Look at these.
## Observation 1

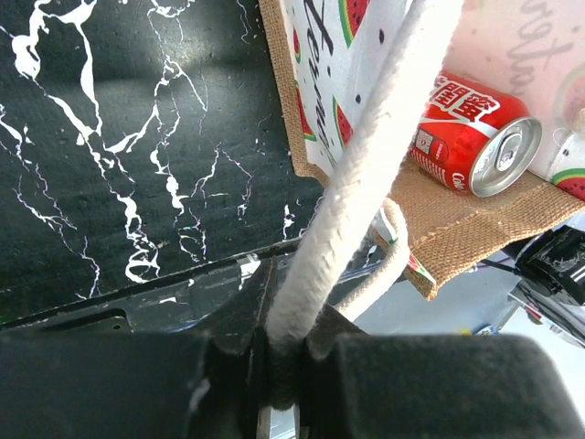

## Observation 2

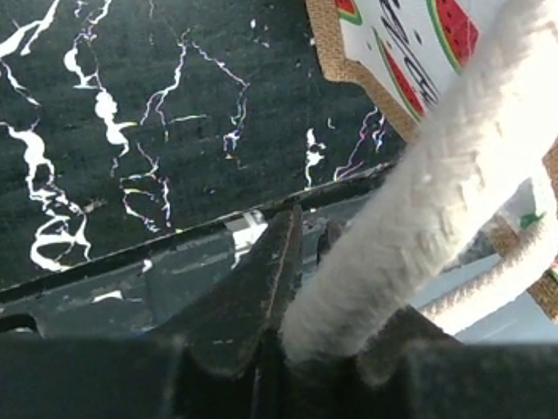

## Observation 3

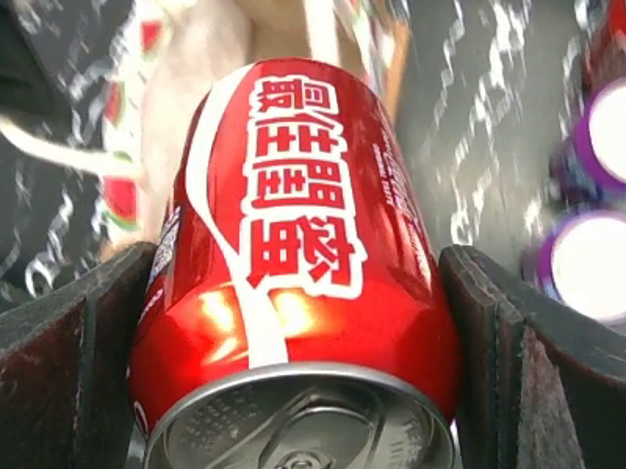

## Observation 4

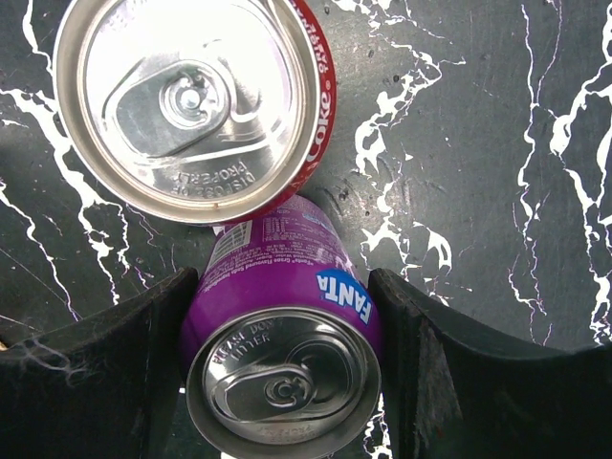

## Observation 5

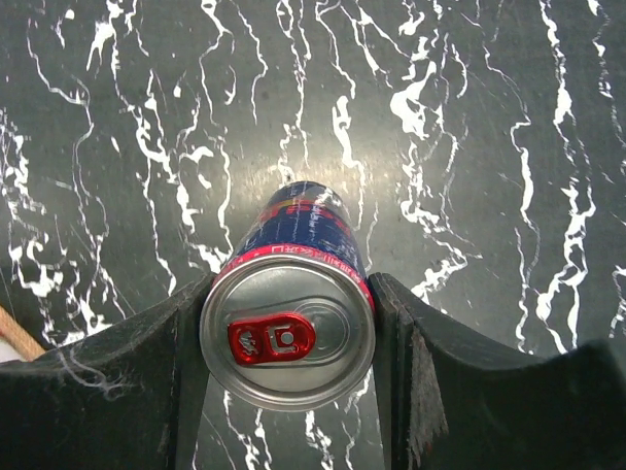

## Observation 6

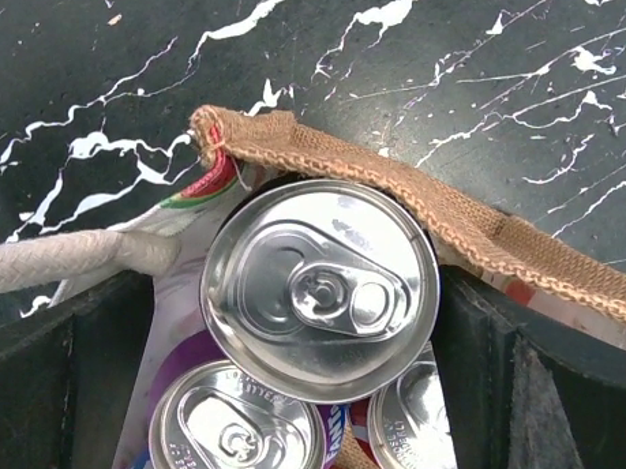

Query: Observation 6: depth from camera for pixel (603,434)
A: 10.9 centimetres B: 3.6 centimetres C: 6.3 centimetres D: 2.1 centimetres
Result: C: 6.3 centimetres
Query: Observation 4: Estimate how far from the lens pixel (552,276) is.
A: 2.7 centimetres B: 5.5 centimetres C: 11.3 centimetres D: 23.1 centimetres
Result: D: 23.1 centimetres
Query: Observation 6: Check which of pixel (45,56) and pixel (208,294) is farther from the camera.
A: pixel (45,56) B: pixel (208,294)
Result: A: pixel (45,56)
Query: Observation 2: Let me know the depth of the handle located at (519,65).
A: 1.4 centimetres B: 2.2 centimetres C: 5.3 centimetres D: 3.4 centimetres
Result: C: 5.3 centimetres
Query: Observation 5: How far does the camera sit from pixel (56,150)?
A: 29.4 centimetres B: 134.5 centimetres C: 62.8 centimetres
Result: A: 29.4 centimetres
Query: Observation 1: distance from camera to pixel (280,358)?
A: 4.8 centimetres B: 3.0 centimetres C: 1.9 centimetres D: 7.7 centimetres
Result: D: 7.7 centimetres
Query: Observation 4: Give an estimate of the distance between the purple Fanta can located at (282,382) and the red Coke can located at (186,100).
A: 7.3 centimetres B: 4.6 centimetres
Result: A: 7.3 centimetres
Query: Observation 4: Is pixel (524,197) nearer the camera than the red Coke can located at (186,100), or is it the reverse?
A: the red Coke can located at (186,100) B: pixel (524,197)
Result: A: the red Coke can located at (186,100)
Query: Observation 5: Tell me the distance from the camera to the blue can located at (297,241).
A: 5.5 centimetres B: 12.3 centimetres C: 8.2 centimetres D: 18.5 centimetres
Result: B: 12.3 centimetres
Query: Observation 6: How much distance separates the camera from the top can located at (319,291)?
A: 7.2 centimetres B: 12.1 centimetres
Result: B: 12.1 centimetres
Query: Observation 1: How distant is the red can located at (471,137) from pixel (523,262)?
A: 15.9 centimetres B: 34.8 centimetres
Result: B: 34.8 centimetres
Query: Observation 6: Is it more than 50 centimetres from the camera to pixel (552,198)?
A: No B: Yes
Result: A: No
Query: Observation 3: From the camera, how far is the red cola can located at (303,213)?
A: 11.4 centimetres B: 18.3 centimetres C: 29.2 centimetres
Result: A: 11.4 centimetres
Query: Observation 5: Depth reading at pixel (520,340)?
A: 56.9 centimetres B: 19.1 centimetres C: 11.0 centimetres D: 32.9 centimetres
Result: D: 32.9 centimetres
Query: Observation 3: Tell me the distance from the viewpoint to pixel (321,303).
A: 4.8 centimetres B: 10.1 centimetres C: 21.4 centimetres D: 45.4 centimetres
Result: B: 10.1 centimetres
